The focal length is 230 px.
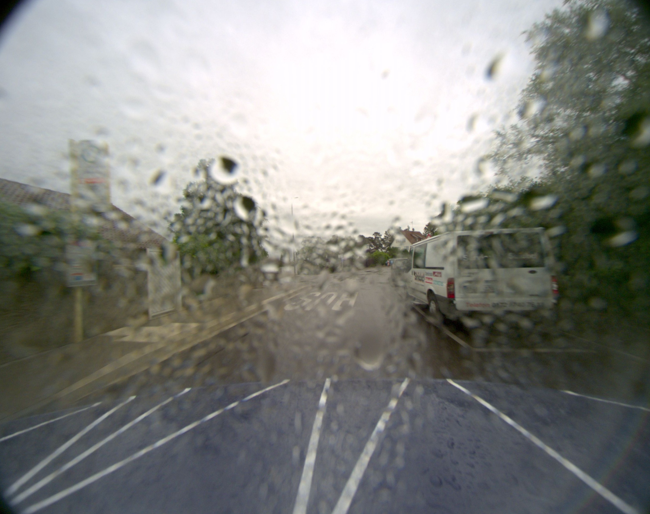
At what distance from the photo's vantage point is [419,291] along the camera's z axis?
610 cm

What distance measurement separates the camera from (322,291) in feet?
39.7

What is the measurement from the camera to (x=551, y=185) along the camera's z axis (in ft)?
21.2

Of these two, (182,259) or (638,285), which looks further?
(182,259)

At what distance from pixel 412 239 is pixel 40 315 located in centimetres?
7934

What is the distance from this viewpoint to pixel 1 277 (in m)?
3.42

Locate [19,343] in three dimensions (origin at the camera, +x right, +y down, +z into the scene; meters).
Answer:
(-4.62, 1.31, 3.62)

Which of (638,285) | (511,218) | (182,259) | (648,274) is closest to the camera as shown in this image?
(638,285)

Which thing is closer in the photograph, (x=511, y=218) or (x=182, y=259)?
(x=182, y=259)

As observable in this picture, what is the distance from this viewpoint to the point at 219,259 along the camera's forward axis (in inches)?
342

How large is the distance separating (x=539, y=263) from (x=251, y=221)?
9591mm

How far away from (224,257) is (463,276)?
26.3 ft

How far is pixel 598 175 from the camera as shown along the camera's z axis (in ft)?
17.0

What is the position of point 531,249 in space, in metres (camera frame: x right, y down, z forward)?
(4.09, -0.14, 4.59)

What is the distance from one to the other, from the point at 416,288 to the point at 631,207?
427cm

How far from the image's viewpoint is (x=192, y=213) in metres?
9.17

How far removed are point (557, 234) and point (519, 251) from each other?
2.58 m

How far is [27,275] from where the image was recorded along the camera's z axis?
12.0 ft

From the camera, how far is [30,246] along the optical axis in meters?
3.68

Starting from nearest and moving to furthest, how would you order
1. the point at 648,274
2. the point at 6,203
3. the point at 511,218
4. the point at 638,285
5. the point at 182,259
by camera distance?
the point at 638,285, the point at 648,274, the point at 182,259, the point at 511,218, the point at 6,203

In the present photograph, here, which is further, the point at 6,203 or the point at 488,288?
the point at 6,203

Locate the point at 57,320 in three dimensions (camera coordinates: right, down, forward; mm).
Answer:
(-4599, 1093, 4098)

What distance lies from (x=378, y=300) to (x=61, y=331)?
8.41 meters
